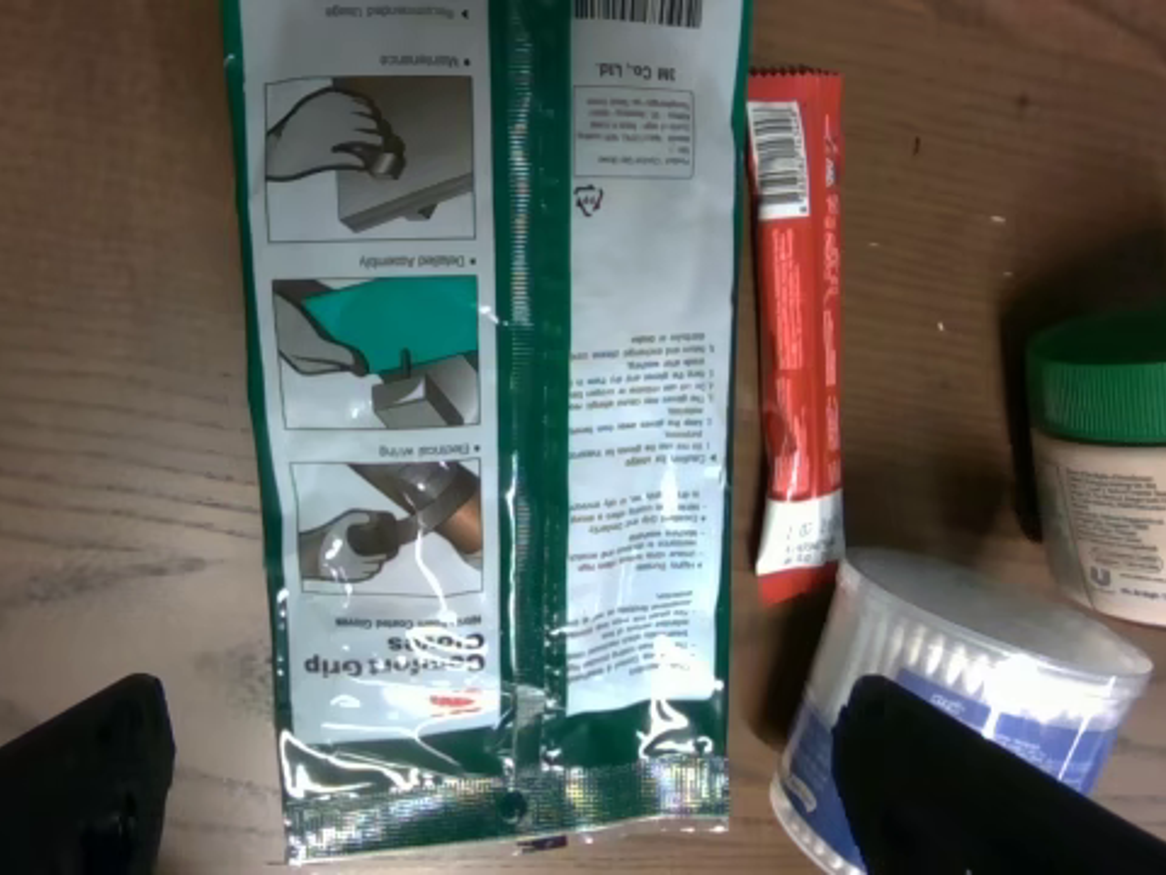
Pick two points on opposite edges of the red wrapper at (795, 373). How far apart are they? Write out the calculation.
True size ≈ 15.5 cm
Endpoints: (795, 71), (795, 594)
Apparent size = 594 - 71 = 523 px
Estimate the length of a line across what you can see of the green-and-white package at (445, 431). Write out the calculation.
True size ≈ 13.2 cm
Endpoints: (256, 431), (729, 431)
Apparent size = 729 - 256 = 473 px
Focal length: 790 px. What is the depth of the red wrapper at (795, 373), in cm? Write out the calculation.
Distance = focal length × true size / apparent size = 790 × 15.5 / 523 = 23.4 cm
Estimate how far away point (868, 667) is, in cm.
21.9
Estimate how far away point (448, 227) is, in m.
0.196
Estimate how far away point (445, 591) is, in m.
0.219
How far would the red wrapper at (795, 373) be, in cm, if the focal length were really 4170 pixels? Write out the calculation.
Distance = focal length × true size / apparent size = 4170 × 15.5 / 523 = 123.6 cm
